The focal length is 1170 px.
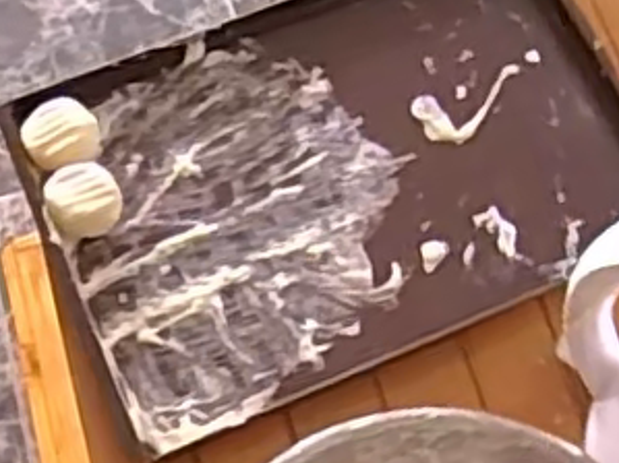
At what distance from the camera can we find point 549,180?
720 mm

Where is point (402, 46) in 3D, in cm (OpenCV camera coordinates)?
(6.0, -11.9, 74.7)

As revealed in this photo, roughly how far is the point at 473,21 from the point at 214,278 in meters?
0.24

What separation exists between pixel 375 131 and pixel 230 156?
9.1 centimetres

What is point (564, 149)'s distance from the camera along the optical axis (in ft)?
2.39

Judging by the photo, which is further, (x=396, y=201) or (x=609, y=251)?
(x=396, y=201)

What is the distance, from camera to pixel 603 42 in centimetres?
74.0

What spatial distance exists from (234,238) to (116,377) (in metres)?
0.10

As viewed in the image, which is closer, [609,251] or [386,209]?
[609,251]

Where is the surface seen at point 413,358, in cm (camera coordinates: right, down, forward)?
(5.9, 7.2, 66.6)

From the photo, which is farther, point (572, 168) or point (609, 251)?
point (572, 168)

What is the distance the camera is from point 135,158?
2.336ft

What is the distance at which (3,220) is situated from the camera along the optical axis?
1503 millimetres

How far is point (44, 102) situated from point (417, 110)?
0.749 feet

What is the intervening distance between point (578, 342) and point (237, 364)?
19.1 centimetres

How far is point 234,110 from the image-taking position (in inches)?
28.55

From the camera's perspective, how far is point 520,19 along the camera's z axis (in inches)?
29.56

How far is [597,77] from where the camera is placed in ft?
2.43

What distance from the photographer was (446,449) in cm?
59.5

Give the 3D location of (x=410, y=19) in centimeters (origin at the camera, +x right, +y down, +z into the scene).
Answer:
(6.6, -13.8, 75.1)

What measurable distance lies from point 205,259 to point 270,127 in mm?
95
